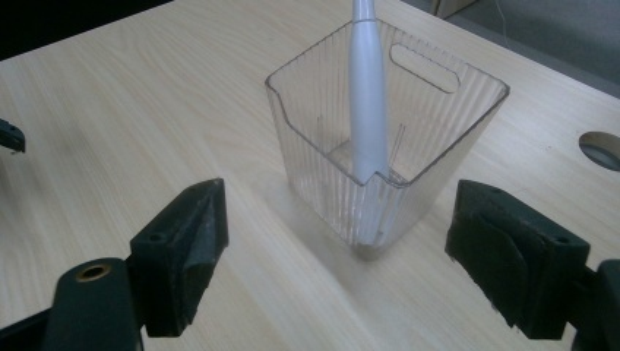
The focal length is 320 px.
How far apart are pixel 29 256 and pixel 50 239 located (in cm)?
1.7

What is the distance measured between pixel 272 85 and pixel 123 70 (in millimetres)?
276

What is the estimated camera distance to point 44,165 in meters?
0.29

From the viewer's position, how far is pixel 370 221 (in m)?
0.19

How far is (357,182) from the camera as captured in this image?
0.560 feet

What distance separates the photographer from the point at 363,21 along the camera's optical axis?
0.662 feet

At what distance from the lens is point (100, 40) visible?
41.9cm

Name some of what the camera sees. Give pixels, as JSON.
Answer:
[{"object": "clear bin", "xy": [439, 120]}]

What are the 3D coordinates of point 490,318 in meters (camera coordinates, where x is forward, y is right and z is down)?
(0.209, 0.120, 0.095)

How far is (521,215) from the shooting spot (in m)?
0.07

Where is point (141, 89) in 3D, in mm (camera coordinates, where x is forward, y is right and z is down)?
(355, -189, -96)

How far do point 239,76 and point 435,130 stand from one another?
0.23 m

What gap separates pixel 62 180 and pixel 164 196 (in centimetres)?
10.0

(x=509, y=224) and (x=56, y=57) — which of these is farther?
(x=56, y=57)

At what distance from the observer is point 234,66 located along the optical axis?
376 millimetres

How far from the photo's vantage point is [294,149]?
0.21 metres

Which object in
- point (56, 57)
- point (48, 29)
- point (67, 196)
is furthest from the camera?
point (48, 29)

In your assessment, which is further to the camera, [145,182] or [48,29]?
[48,29]
